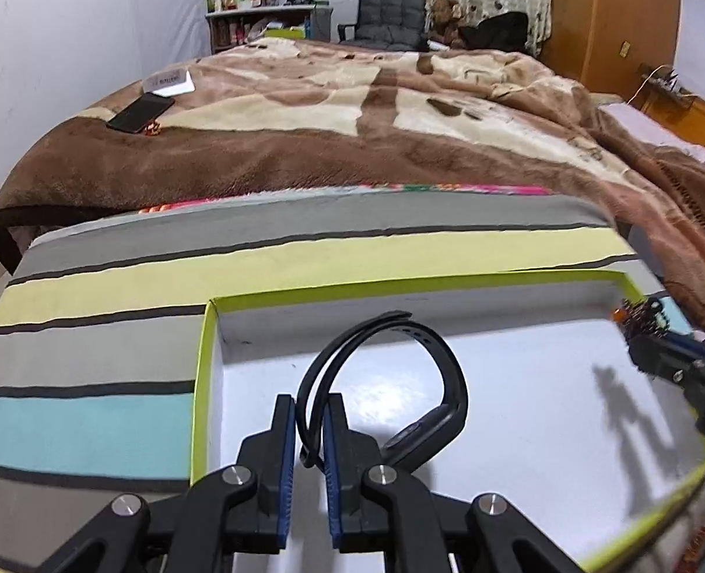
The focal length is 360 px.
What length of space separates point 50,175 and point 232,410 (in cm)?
56.9

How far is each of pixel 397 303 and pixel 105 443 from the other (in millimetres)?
164

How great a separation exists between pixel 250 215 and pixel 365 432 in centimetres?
17.9

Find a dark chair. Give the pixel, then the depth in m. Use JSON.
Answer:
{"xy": [385, 18], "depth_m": 1.840}

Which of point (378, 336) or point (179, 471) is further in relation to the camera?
point (378, 336)

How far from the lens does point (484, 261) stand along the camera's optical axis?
0.805 ft

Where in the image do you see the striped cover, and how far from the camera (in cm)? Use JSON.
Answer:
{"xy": [90, 366], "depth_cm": 15.5}

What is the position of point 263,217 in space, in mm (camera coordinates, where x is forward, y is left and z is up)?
(256, 65, 51)

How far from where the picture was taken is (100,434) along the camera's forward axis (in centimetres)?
13.0

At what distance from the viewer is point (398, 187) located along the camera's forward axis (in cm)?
29.8

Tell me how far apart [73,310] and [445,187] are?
1.026 feet

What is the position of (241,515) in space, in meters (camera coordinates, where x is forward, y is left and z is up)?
(0.060, 0.022, -0.047)

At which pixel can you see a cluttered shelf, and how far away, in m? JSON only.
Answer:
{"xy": [253, 18], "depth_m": 1.825}

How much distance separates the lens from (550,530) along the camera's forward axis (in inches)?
4.61

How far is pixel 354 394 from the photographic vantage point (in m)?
0.16

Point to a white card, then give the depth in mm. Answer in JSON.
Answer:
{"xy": [168, 81], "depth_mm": 649}

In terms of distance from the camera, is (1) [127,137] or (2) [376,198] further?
(1) [127,137]

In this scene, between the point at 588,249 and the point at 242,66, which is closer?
the point at 588,249

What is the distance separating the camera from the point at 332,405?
111 mm

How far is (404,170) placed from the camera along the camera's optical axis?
0.48 metres

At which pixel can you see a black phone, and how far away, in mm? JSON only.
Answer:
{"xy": [139, 114], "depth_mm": 557}

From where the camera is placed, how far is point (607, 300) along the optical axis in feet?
0.73

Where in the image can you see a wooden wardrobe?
(614, 0)
